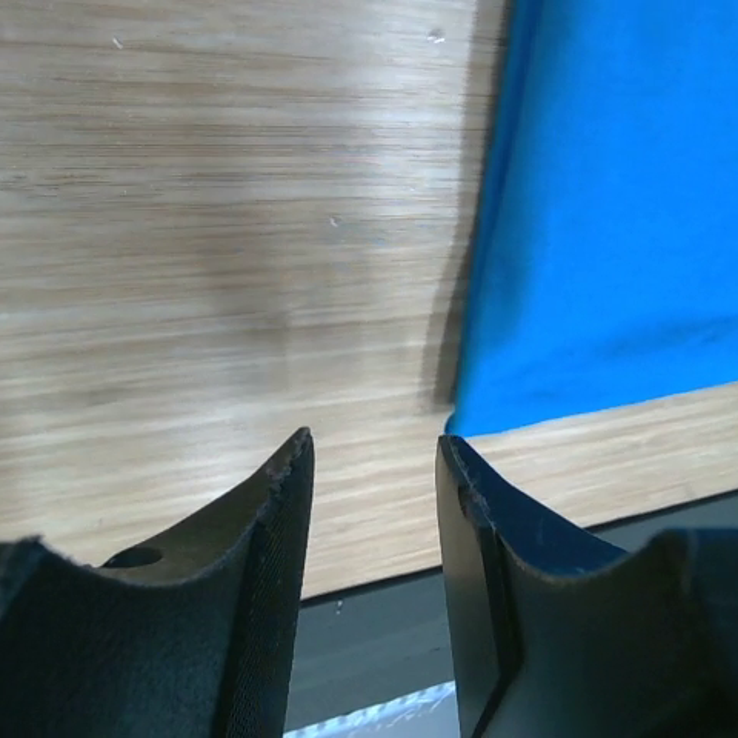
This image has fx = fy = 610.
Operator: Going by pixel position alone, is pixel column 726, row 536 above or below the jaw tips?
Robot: below
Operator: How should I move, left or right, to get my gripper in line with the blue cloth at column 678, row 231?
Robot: right
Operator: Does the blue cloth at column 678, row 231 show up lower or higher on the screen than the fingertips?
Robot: higher
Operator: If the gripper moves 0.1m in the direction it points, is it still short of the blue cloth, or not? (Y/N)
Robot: N
